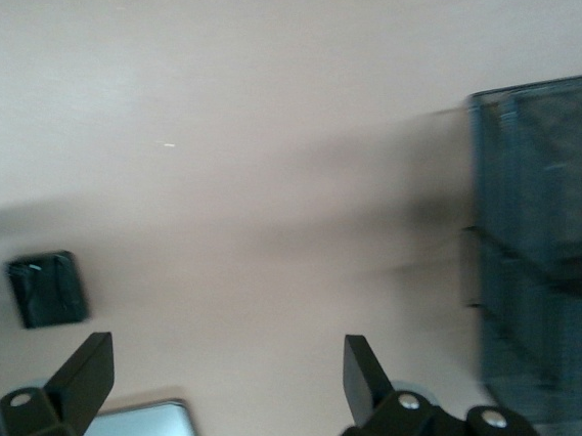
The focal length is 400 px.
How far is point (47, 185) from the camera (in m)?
0.417
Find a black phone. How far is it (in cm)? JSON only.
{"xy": [48, 288], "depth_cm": 43.4}
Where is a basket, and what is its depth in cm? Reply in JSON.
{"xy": [532, 261], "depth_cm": 31.7}
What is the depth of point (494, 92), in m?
0.377
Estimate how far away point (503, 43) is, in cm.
36.8
